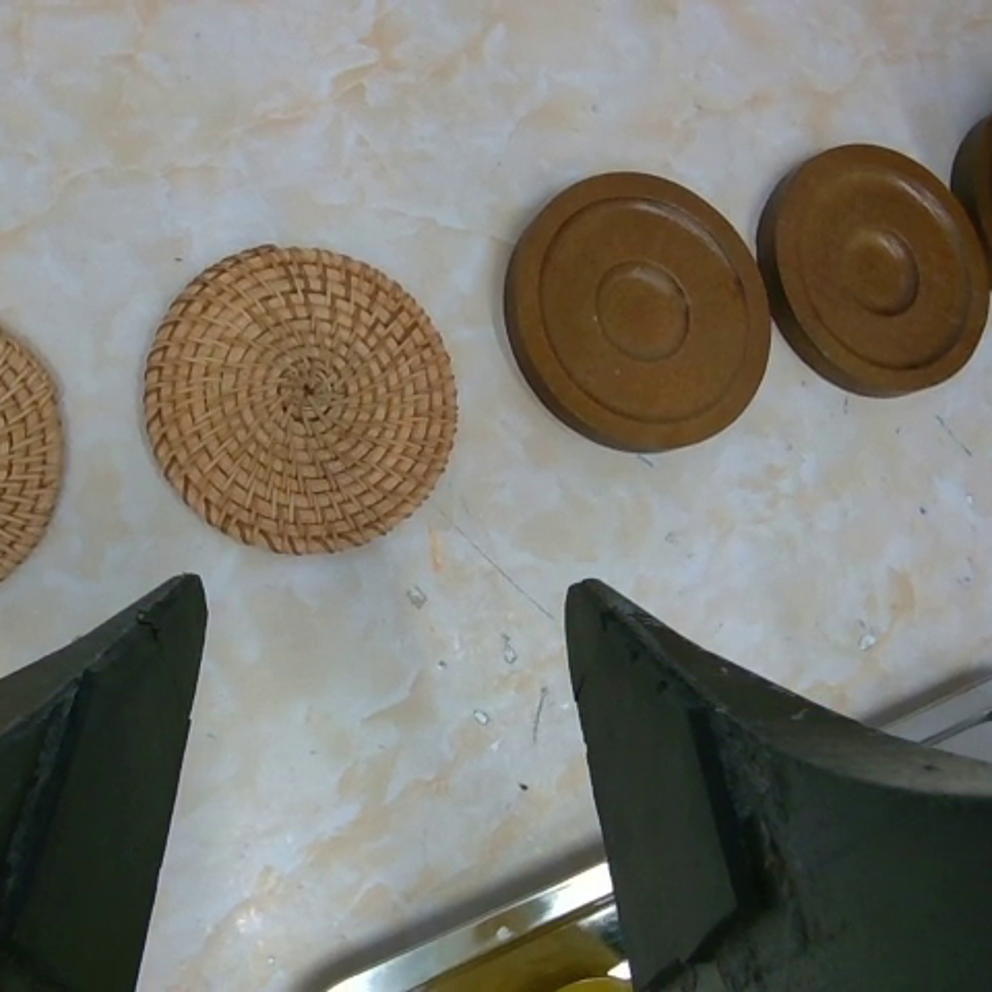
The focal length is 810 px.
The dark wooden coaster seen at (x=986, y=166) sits 357 mm from the camera.
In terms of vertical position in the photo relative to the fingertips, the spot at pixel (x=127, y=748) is further down.
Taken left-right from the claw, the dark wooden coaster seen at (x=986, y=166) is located 268 mm right.
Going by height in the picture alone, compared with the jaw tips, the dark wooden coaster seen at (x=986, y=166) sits higher.
